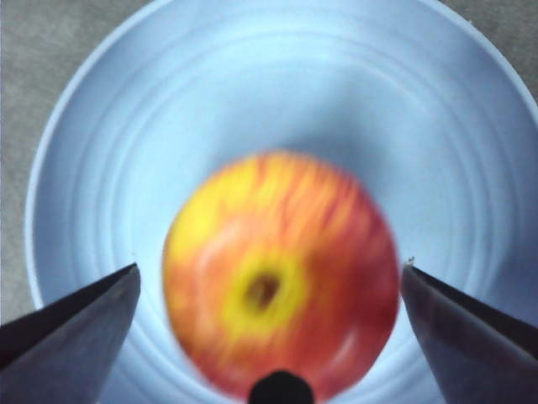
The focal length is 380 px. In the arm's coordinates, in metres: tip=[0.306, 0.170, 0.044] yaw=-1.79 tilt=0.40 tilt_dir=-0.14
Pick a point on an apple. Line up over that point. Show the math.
Apple: at (281, 271)
Spot straight below the gripper: (275, 274)
Error right in the image: about 0.003 m
Error up in the image: about 0.005 m
Image right, in the arm's axes = (cos(yaw), sin(yaw)) = (cos(-1.79), sin(-1.79)) = (-0.217, -0.976)
Image up, in the arm's axes = (-sin(yaw), cos(yaw)) = (0.976, -0.217)
Move = error right * image right + error up * image up = 0.003 * (-0.217, -0.976) + 0.005 * (0.976, -0.217) = (0.004, -0.004) m
New position = tip + move = (0.306, 0.170) + (0.004, -0.004) = (0.310, 0.166) m
Length of the move = sqrt(0.004^2 + (-0.004)^2) = 0.006 m
Already lined up (within 0.02 m)? 0.006 < 0.02, so yes
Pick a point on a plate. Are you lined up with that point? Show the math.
Plate: at (277, 76)
Spot straight below the gripper: (275, 274)
Error right in the image: about 0.000 m
Error up in the image: about 0.080 m
Image right, in the arm's axes = (cos(yaw), sin(yaw)) = (cos(-1.79), sin(-1.79)) = (-0.217, -0.976)
Image up, in the arm's axes = (-sin(yaw), cos(yaw)) = (0.976, -0.217)
Move = error right * image right + error up * image up = 0.000 * (-0.217, -0.976) + 0.080 * (0.976, -0.217) = (0.078, -0.017) m
New position = tip + move = (0.306, 0.170) + (0.078, -0.017) = (0.384, 0.153) m
Length of the move = sqrt(0.078^2 + (-0.017)^2) = 0.080 m
Lined up (within 0.02 m)? 0.080 >= 0.02, so no
